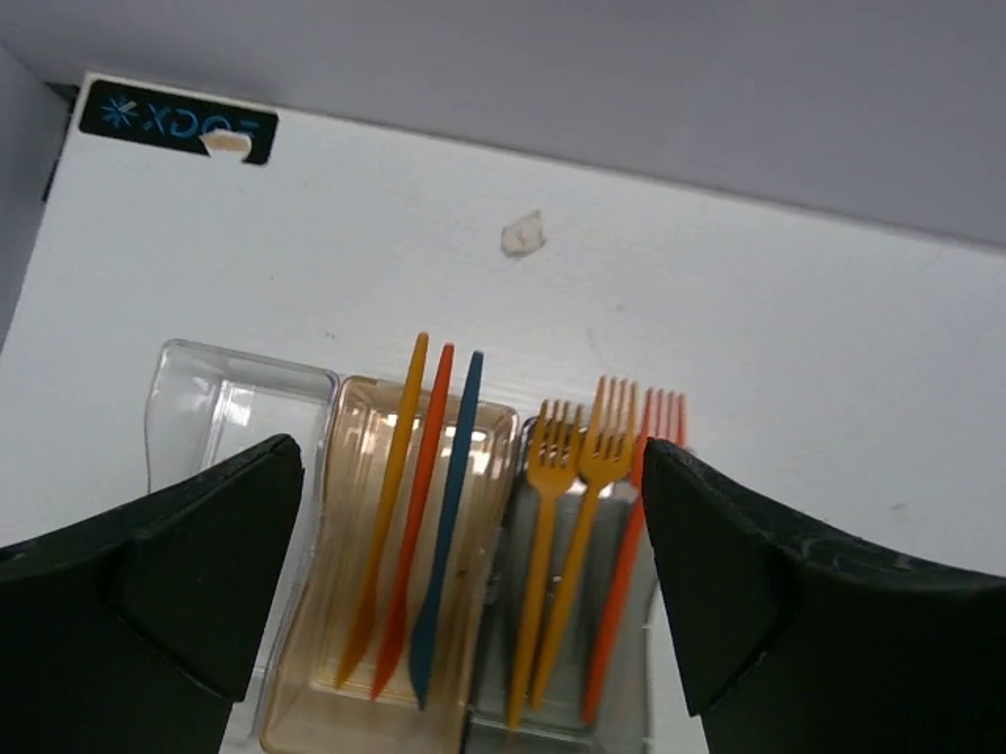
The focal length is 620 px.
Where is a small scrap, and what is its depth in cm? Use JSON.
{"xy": [521, 234], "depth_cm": 35.7}
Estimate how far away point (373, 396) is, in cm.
27.7
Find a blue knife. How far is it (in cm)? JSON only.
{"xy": [448, 519], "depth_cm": 28.1}
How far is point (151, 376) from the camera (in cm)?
33.3
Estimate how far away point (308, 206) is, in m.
0.352
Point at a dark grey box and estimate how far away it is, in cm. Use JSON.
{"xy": [621, 691], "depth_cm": 29.4}
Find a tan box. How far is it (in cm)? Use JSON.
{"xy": [324, 660], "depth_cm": 28.3}
